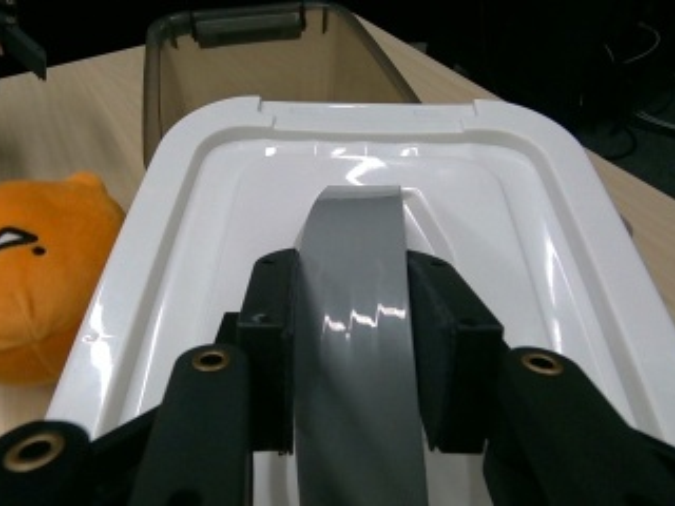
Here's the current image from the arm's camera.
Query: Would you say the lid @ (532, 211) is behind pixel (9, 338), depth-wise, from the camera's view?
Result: nope
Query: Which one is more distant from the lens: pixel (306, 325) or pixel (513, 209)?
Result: pixel (513, 209)
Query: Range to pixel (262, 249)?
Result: around 14.6cm
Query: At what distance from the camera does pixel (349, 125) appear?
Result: around 18.8cm
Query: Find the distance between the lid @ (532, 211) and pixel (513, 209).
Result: around 0.7cm
